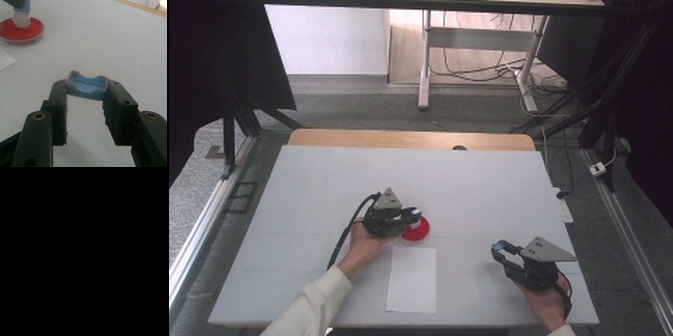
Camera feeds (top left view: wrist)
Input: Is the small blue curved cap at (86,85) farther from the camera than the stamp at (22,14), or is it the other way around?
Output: My answer is the stamp.
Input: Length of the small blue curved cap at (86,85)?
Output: I'd put the small blue curved cap at (86,85) at 0.9 inches.
